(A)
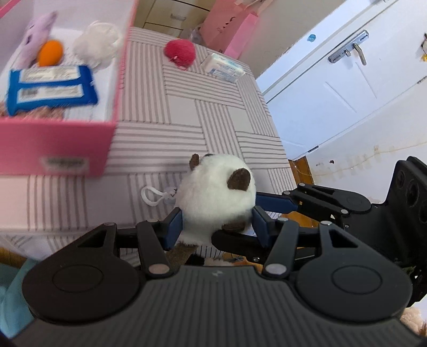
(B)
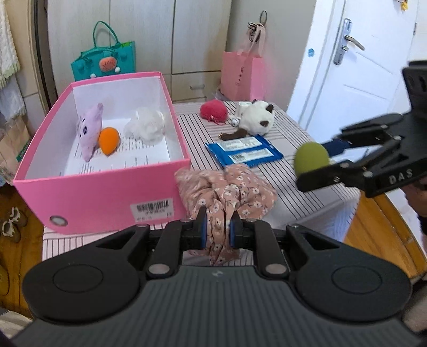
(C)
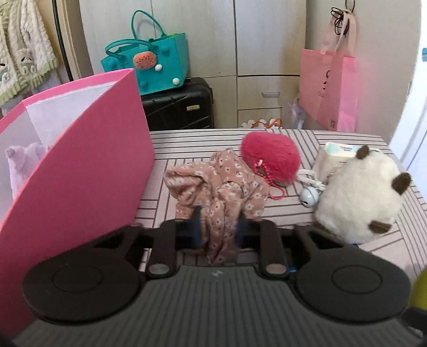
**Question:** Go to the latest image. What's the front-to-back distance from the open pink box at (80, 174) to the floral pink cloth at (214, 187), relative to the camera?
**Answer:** Approximately 5.9cm.

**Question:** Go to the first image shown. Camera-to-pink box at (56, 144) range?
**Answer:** Approximately 11.8cm.

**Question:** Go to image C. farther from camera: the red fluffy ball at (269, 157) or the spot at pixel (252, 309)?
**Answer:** The red fluffy ball at (269, 157).

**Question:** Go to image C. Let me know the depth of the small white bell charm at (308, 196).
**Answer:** Approximately 16.6cm.

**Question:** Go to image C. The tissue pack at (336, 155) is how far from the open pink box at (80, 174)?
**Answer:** Approximately 20.6cm.

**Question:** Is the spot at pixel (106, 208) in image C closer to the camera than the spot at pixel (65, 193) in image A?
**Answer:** Yes.

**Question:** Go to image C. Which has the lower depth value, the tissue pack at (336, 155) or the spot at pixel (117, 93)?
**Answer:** The spot at pixel (117, 93).

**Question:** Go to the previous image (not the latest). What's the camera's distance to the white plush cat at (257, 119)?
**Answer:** Approximately 40.3cm.

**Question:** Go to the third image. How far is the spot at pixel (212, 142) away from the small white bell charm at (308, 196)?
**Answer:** Approximately 13.6cm.

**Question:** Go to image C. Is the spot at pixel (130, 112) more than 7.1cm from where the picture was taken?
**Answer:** Yes.

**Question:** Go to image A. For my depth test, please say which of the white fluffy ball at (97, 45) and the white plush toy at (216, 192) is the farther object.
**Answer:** The white fluffy ball.

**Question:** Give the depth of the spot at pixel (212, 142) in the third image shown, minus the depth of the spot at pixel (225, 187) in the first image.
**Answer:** 10.9cm.

